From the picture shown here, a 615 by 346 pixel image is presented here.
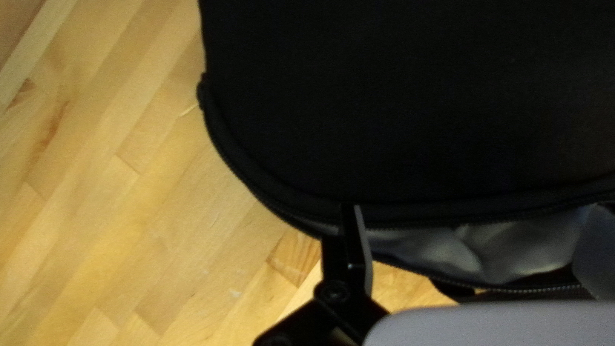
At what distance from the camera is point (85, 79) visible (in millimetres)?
311

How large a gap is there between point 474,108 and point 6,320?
0.352m

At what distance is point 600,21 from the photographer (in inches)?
5.23

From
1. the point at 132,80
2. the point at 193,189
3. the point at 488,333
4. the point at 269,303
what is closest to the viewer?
the point at 488,333

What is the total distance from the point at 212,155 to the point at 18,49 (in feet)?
0.677

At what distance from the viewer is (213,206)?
266 mm

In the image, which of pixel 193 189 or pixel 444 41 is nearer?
pixel 444 41

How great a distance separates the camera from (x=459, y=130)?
0.467 ft

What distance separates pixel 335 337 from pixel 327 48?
0.111 meters

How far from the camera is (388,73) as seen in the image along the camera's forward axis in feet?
0.499

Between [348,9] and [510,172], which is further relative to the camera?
[348,9]

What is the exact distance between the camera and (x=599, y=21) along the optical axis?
133 mm

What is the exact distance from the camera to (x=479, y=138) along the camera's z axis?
0.140 metres

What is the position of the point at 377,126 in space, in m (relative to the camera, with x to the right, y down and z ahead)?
(0.026, -0.017, 0.151)

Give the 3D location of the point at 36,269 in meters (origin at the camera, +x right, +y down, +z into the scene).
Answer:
(-0.205, 0.073, 0.295)

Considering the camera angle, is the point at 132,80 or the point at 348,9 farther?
the point at 132,80

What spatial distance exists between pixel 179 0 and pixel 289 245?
7.83 inches

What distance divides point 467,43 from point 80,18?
1.008 ft

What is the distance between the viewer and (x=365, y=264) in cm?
11.1

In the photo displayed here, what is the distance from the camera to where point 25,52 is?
33.0cm

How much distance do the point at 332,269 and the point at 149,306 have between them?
0.651 feet

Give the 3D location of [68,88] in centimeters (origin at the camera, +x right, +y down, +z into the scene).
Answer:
(-18.8, -6.6, 31.3)

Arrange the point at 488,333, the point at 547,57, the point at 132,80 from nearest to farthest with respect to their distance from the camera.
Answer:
the point at 488,333 → the point at 547,57 → the point at 132,80
